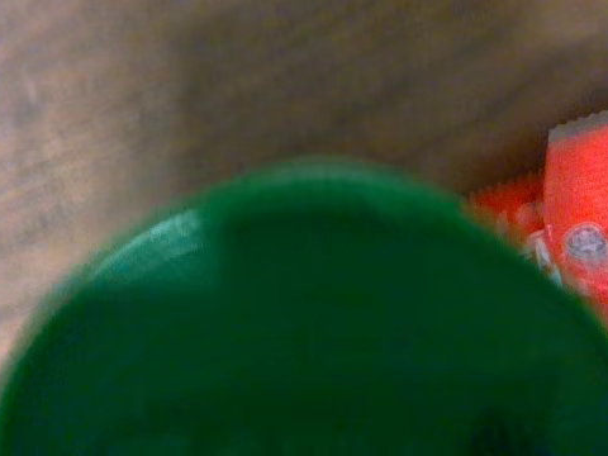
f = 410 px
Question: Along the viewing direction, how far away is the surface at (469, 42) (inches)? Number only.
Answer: 4.3

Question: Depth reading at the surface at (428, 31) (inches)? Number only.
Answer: 4.4

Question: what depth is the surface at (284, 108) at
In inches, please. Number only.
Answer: 4.6

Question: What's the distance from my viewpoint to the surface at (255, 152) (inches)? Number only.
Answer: 4.7

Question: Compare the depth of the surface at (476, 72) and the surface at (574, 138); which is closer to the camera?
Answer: surface at (574, 138)

